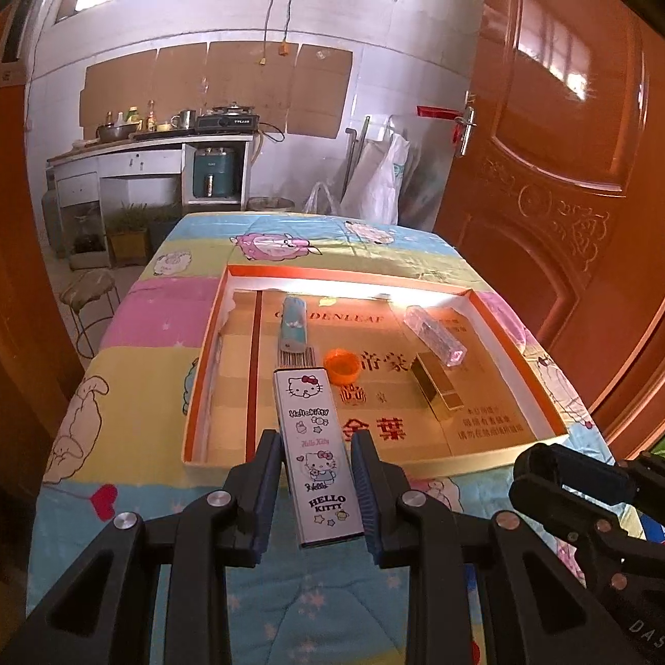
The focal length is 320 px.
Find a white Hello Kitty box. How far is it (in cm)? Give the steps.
Location: (317, 450)
Endpoints: (286, 459), (345, 449)
Size in the image = sqrt((345 - 286)**2 + (459 - 449)**2) = 60 px
Real size ~ 2.3 cm
Depth = focal length * real size / size in the image = 320 * 2.3 / 60 = 12.3 cm
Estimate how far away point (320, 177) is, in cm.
179.2
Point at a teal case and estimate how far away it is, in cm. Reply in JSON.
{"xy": [294, 324], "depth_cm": 27.5}
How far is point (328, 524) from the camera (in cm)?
10.0
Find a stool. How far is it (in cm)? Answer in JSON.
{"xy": [88, 294], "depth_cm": 90.8}
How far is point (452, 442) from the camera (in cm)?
22.6
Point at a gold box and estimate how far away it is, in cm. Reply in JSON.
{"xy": [436, 386], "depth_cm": 24.1}
